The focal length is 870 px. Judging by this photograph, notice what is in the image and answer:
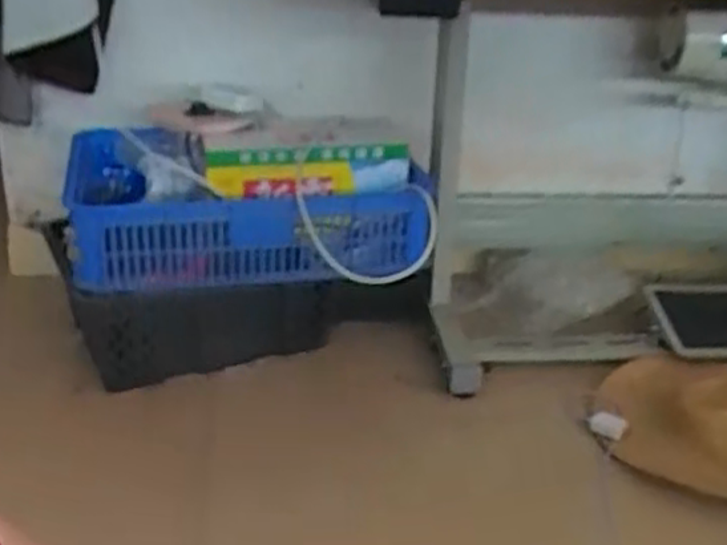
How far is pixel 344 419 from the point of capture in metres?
1.52

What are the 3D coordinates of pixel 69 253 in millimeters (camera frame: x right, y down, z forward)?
(-432, -28, 1279)

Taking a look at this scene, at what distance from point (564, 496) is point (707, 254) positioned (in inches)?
30.82

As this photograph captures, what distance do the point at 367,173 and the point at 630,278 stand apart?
59.4cm

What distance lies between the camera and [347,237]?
4.730ft

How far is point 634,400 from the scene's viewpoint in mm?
1490

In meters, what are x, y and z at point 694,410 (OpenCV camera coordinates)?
(0.517, 0.215, 1.359)

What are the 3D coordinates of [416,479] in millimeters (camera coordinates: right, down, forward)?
(93, 362, 1525)

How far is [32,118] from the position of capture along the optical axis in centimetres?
153.3

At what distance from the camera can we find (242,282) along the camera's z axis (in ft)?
4.55

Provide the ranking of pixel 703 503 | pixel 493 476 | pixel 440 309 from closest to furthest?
pixel 703 503, pixel 493 476, pixel 440 309

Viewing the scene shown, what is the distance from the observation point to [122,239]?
1.33m

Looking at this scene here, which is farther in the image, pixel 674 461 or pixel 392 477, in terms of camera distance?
pixel 392 477

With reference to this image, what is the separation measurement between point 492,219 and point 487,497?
619 mm

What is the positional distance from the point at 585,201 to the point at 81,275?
1.07 metres

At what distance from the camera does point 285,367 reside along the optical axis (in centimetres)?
152.8

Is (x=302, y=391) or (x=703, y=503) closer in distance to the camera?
(x=703, y=503)

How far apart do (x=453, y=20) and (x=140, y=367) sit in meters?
0.77

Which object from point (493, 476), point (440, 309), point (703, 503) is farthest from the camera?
point (440, 309)

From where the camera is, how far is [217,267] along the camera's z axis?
4.431ft

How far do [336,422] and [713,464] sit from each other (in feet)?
2.01

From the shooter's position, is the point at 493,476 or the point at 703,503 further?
the point at 493,476

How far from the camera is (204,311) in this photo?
1388 mm
